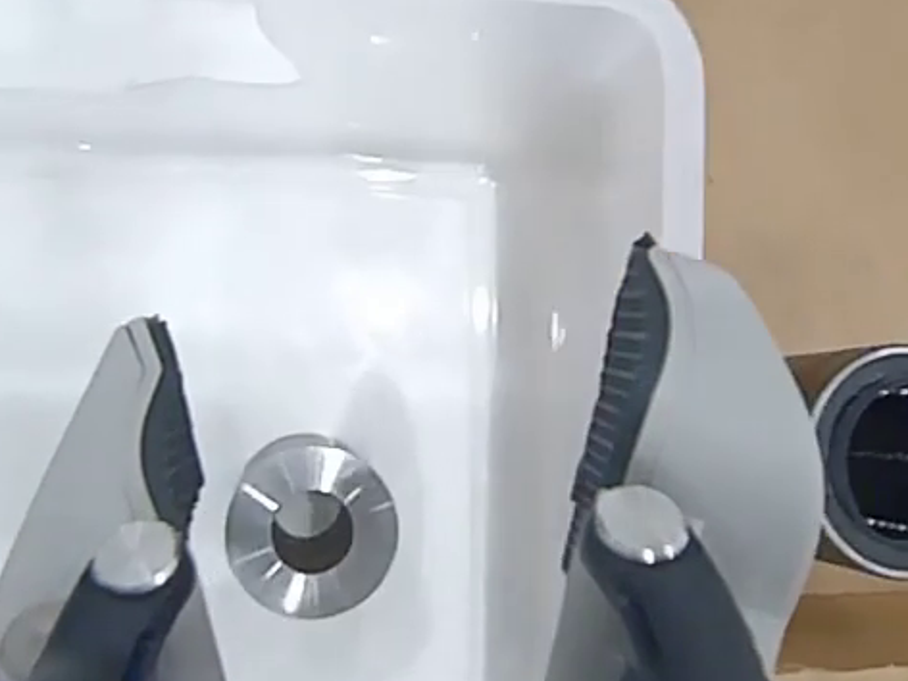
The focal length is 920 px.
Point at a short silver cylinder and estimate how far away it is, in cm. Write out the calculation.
Location: (310, 531)
Edges: (271, 610), (351, 450)
Apparent size = sqrt((351 - 271)^2 + (610 - 450)^2) = 179 px
Physical size: about 3.8 cm
Depth = focal length * physical size / apparent size = 920 * 3.8 / 179 = 19.5 cm
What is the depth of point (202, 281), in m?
0.251
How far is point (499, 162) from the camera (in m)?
0.258
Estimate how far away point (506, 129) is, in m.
0.241
